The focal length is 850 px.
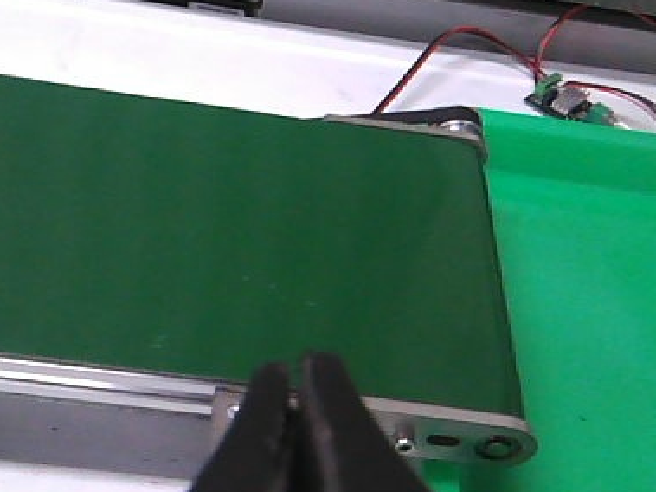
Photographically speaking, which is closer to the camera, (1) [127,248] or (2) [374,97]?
(1) [127,248]

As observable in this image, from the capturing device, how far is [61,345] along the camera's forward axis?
11.54 inches

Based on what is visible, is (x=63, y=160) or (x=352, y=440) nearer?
(x=352, y=440)

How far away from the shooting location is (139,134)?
0.367 m

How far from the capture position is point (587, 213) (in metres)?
0.483

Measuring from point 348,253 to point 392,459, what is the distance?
258 millimetres

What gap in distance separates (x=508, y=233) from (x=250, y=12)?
23.3 cm

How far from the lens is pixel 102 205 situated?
1.107 ft

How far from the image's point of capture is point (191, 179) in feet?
1.166

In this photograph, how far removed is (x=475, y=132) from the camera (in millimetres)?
410

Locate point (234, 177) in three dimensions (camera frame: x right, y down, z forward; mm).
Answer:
(-40, -29, 361)

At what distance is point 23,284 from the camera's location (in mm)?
306

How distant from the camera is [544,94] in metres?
0.538

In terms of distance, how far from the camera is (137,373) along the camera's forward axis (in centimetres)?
29.3

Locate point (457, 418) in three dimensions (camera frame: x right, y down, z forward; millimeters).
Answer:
(44, 59, 299)

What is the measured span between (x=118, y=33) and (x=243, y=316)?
0.912 feet

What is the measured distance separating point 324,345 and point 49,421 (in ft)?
0.345

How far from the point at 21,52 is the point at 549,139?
0.309 m

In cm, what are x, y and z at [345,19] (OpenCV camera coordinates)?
(1.2, -15.1, 56.2)

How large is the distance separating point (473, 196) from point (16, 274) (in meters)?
0.194

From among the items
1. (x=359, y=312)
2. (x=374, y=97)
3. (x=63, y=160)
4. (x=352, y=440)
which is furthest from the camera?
(x=374, y=97)

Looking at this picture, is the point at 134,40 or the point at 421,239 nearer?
the point at 421,239

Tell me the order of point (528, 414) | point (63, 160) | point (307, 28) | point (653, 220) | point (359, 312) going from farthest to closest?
point (307, 28) → point (653, 220) → point (528, 414) → point (63, 160) → point (359, 312)
